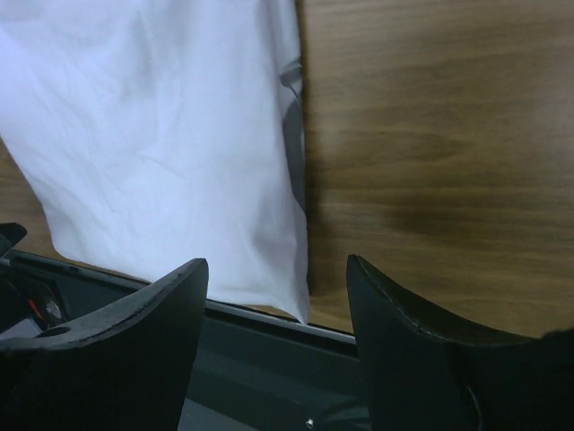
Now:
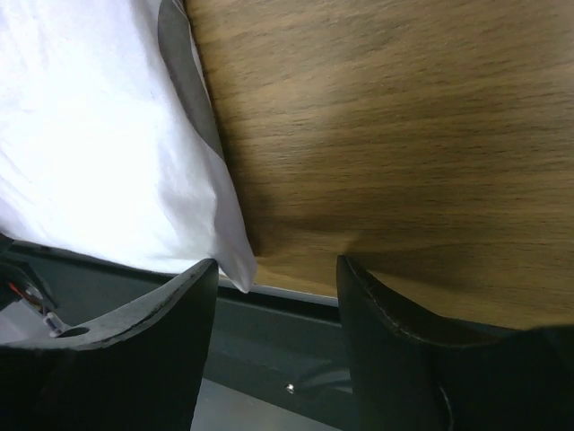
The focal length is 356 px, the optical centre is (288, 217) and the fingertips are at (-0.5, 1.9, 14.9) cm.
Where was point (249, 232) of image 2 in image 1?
[306, 274]
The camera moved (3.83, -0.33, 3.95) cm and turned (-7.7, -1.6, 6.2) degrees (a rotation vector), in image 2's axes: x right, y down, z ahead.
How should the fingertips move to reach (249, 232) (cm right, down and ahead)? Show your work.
Match in image 1: (306, 274)
Lens distortion: small
Without the rotation = (306, 274) rotated by (7.7, 1.6, -6.2) degrees = (319, 223)
Shift in x = 319 - 249 = 70 px
Pixels from centre = 319 - 288 = 31 px
Depth = (focal length * move right - pixels from centre * move ahead) / shift = (356 * 3.83 - 31 * 3.95) / 70 = (1363.48 - 122.45) / 70 = 1241.03 / 70 = 17.7 cm
Right of the camera = (x - centre x) * depth / focal length = (249 - 288) * 17.7 / 356 = -1.9 cm
Down from the camera = (y - centre y) * depth / focal length = (232 - 217) * 17.7 / 356 = 0.7 cm
Offset = (right, down, depth) - fingertips = (-1.9, 0.7, 17.7) - (-0.5, 1.9, 14.9) = (-1.4, -1.2, 2.8) cm
Would the fingertips close on that exact spot? no
